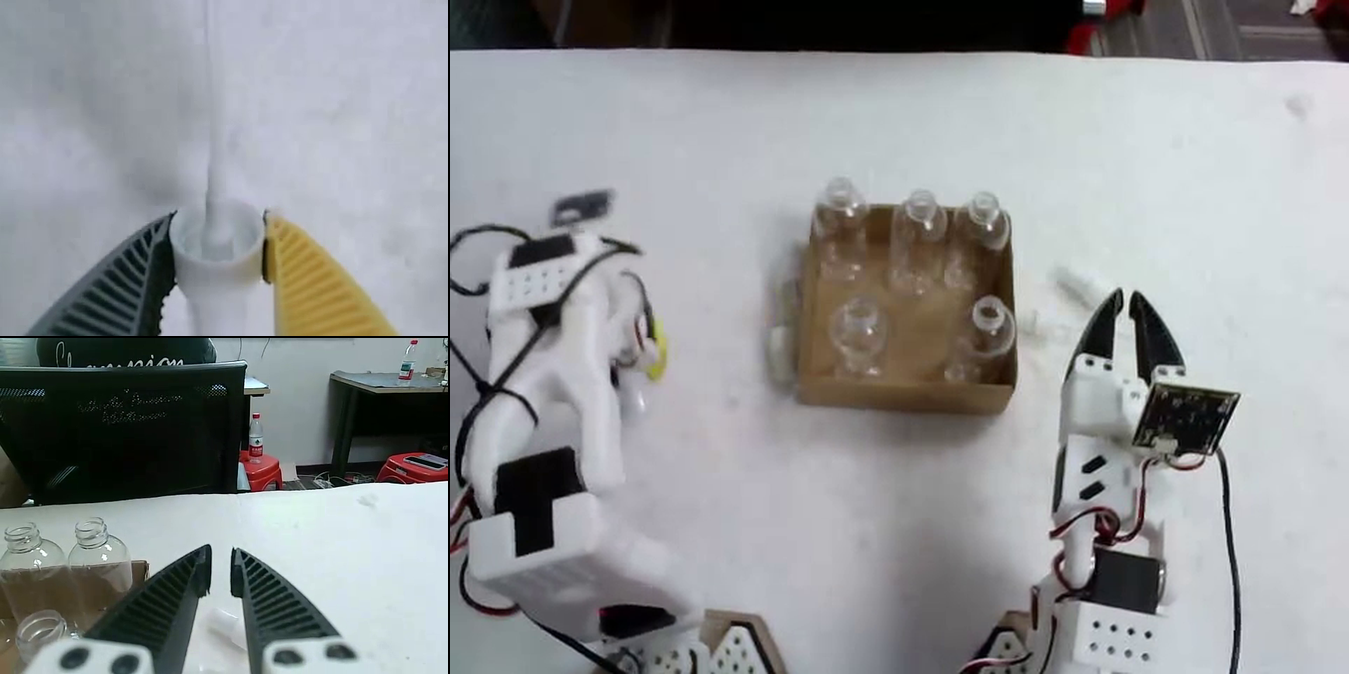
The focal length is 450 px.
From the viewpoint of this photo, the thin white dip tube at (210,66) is 13 cm away.
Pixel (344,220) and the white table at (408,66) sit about 6 cm from each other.
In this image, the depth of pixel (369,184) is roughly 15 cm.
